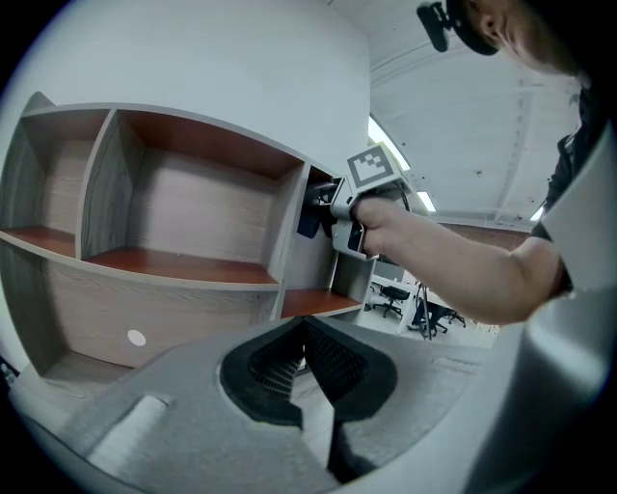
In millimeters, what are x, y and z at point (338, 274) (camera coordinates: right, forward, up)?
(102, 456, -95)

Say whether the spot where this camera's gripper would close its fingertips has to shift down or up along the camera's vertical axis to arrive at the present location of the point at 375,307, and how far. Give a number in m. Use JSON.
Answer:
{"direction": "down", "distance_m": 1.256}

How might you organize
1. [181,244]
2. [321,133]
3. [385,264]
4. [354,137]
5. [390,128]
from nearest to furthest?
[181,244] → [321,133] → [354,137] → [390,128] → [385,264]

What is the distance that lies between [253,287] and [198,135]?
248 millimetres

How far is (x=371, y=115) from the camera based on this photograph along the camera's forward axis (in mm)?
1125

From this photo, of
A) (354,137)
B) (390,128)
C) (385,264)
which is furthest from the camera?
(385,264)

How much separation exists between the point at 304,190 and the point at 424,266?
20.1 cm

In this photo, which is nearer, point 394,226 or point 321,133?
point 394,226

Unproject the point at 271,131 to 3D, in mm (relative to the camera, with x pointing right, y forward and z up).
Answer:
(-89, 306, 284)

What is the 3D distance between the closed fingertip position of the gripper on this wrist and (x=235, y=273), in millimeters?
173

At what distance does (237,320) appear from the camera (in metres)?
0.32

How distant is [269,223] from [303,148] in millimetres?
238

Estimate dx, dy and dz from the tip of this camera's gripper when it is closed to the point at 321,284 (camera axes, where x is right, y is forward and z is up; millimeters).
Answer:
(38, 343, -72)

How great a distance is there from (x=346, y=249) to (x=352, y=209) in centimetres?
5.8

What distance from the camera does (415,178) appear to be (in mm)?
2641

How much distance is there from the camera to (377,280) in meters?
2.23

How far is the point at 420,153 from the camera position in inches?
72.97

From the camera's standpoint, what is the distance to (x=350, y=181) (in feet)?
0.60

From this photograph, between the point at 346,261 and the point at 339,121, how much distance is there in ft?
1.62

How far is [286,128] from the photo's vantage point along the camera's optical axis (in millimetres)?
326

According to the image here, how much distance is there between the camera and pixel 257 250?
0.32 metres

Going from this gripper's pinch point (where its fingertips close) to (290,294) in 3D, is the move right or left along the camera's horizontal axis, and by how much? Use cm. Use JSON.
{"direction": "left", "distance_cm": 4.9}

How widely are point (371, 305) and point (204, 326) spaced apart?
123.96 inches

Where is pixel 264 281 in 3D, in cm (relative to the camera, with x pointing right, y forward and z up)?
(-6.7, 22.3, -5.8)

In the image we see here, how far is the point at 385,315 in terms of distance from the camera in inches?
92.53

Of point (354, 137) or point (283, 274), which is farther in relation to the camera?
point (354, 137)

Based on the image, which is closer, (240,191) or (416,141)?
(240,191)
